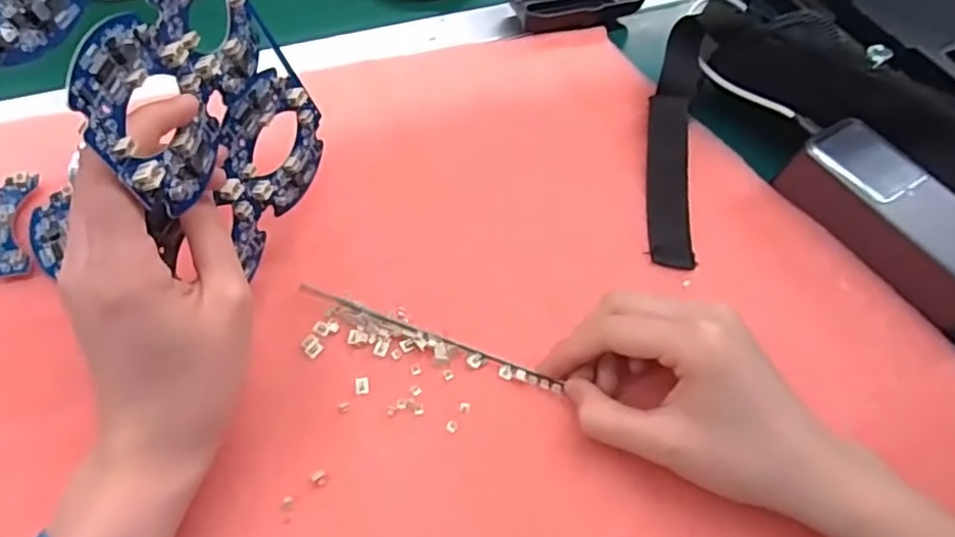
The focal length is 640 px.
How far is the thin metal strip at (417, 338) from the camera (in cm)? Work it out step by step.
Edge pixels: (301, 290), (562, 390)
Physical span ≈ 14.4 cm
Span in pixels = sqrt((562 - 301)^2 + (390 - 290)^2) = 280 px
Depth = focal length * physical span / span in pixels = 640 * 14.4 / 280 = 32.9 cm
